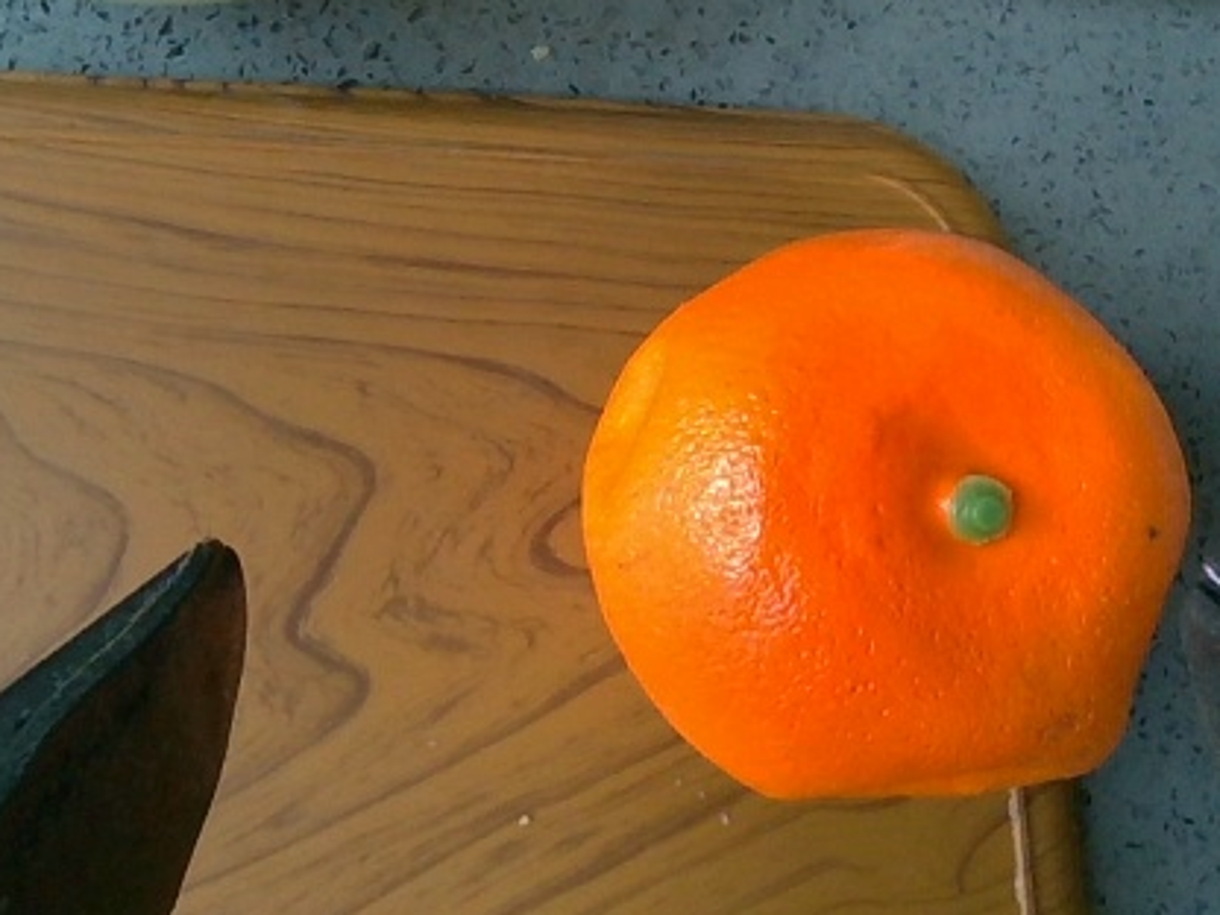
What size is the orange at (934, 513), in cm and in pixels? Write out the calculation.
Real size ≈ 7.2 cm
Endpoints: (582, 513), (1189, 513)
Size in pixels = 1189 - 582 = 607 px
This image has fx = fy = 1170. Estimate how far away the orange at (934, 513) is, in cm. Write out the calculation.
Distance = focal length × real size / size in pixels = 1170 × 7.2 / 607 = 13.9 cm
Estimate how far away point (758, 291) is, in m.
0.144
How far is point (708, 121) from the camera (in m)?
0.206
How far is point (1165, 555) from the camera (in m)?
0.132
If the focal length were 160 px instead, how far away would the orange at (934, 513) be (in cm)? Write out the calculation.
Distance = focal length × real size / size in pixels = 160 × 7.2 / 607 = 1.9 cm
